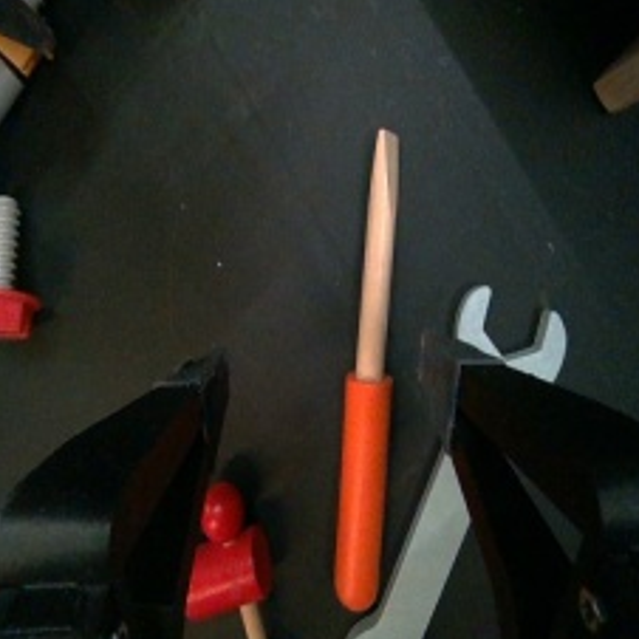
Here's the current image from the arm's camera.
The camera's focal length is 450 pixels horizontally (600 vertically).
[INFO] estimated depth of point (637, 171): 18.0 centimeters.
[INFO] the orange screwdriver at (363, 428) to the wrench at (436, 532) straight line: 5.0 centimeters.
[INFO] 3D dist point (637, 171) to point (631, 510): 14.8 centimeters.
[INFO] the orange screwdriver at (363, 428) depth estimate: 18.8 centimeters.
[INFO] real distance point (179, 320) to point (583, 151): 18.1 centimeters.
